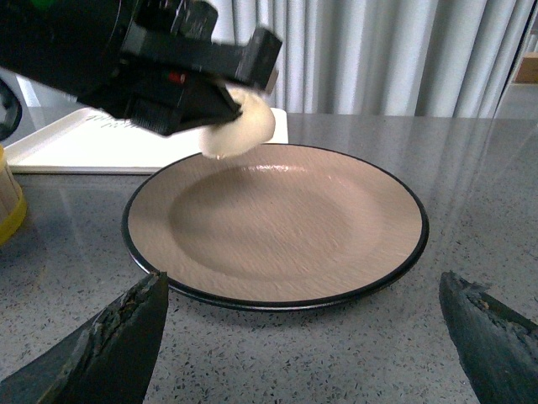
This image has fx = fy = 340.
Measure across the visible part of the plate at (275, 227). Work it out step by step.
Physical size ≈ 20.5 cm
Edge pixels: (123, 227), (428, 227)
Size in the image = 428 − 123 = 305 px
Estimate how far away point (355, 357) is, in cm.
19.6
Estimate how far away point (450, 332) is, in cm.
9.3
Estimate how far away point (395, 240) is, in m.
0.224
